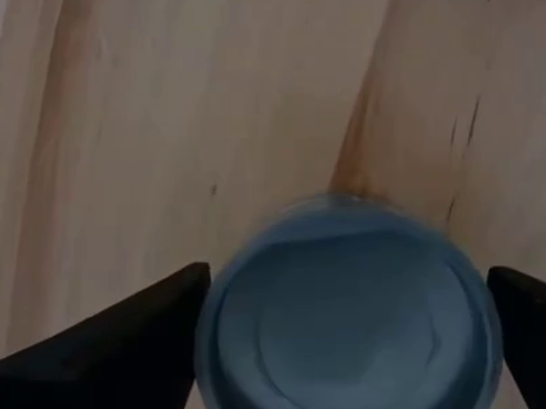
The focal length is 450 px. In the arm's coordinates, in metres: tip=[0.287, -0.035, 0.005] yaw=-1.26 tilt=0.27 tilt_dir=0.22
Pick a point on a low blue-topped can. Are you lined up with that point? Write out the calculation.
Low blue-topped can: at (350, 325)
Going straight down, the gripper lands at: (360, 291)
Gap right in the picture ≈ -0.004 m
Gap up in the picture ≈ -0.004 m
Picture right, in the arm's axes = (cos(yaw), sin(yaw)) = (cos(-1.26), sin(-1.26)) = (0.306, -0.952)
Picture up, in the arm's axes = (-sin(yaw), cos(yaw)) = (0.952, 0.306)
Move = gap right × picture right + gap up × picture up = -0.004 × (0.306, -0.952) + (-0.004) × (0.952, 0.306) = (-0.005, 0.003) m
New position = tip + move = (0.287, -0.035) + (-0.005, 0.003) = (0.282, -0.032) m
Distance to move = √((-0.005)² + 0.003²) = 0.006 m
Lined up (within 0.02 m)? 0.006 < 0.02, so yes
